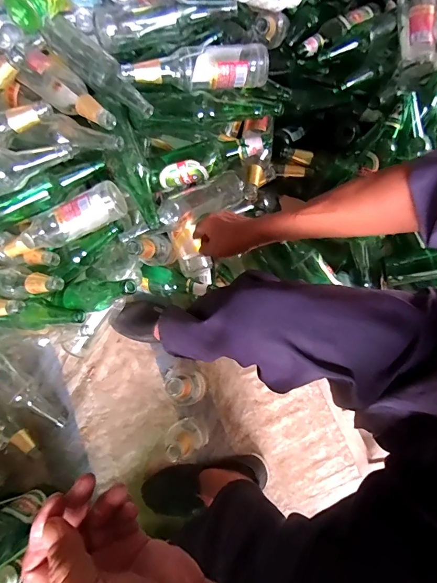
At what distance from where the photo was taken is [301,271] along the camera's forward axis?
0.754 metres

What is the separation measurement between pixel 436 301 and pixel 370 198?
0.139 metres

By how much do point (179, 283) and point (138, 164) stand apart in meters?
0.256

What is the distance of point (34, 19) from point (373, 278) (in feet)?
2.673

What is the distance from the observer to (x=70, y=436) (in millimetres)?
754

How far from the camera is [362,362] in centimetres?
37.7

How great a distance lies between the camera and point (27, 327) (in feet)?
2.292

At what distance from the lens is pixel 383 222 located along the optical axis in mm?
394

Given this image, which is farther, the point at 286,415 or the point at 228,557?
the point at 286,415

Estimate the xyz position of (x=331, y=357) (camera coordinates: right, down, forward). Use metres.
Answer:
(0.121, 0.071, 0.366)

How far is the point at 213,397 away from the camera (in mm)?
786

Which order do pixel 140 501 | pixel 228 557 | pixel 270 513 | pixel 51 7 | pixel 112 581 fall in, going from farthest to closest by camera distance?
pixel 140 501
pixel 51 7
pixel 270 513
pixel 228 557
pixel 112 581

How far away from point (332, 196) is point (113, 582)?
15.97 inches

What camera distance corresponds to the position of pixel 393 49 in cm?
75.3

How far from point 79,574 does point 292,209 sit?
0.712 meters

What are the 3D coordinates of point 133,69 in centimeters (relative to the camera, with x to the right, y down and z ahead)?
(-14.9, -38.8, 59.9)

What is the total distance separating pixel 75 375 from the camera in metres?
0.783

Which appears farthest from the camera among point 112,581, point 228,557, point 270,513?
point 270,513

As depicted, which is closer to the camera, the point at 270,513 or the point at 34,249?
the point at 270,513

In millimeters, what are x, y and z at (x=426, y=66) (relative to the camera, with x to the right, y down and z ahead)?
(442, -477, 726)

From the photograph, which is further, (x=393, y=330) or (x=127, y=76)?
(x=127, y=76)

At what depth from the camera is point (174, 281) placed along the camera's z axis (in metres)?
0.752

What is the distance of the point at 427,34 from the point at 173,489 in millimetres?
1045
